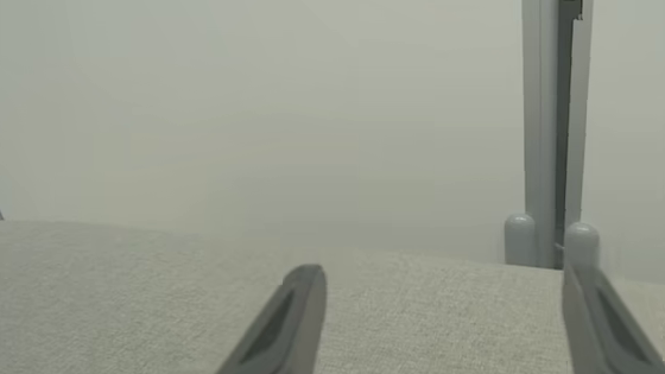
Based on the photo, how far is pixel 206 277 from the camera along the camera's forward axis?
0.44m

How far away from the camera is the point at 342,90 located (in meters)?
0.74

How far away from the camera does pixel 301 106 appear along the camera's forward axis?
779 millimetres

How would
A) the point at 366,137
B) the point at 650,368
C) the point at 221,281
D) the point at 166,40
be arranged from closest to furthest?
the point at 650,368, the point at 221,281, the point at 366,137, the point at 166,40

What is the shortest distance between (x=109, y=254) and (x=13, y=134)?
65.8cm

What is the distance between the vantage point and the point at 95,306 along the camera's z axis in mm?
416

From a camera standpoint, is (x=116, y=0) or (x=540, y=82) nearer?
(x=540, y=82)

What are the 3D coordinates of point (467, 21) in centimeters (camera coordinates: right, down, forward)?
(14.4, -17.8, 63.0)

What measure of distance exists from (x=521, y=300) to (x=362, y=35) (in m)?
0.43

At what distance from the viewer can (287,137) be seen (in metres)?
0.81

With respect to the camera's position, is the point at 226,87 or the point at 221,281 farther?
the point at 226,87

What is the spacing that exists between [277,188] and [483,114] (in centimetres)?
32.7

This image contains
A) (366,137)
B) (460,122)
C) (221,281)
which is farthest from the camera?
(366,137)

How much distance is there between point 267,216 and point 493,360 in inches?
24.68

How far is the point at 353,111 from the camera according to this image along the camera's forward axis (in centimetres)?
74.7

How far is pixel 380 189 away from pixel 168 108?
0.33m

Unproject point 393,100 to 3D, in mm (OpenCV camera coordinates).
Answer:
(73, -104, 712)

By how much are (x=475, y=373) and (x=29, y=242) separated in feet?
1.43

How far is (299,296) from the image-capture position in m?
0.10

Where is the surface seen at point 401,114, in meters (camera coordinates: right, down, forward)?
(0.084, -0.088, 0.716)

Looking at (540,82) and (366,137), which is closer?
(540,82)

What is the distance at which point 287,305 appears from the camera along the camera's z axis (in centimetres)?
9.8

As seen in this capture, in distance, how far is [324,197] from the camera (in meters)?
0.83
